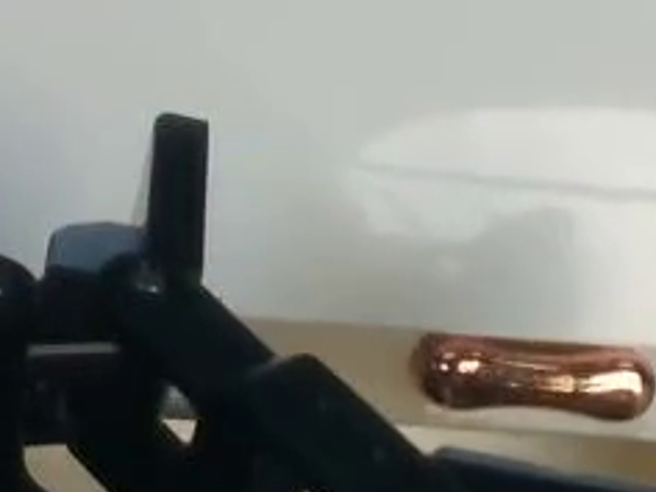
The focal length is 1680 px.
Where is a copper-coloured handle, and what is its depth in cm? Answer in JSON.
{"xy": [460, 371], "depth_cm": 30.7}
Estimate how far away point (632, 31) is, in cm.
30.2
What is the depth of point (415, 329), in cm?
30.0
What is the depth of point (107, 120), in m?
0.29
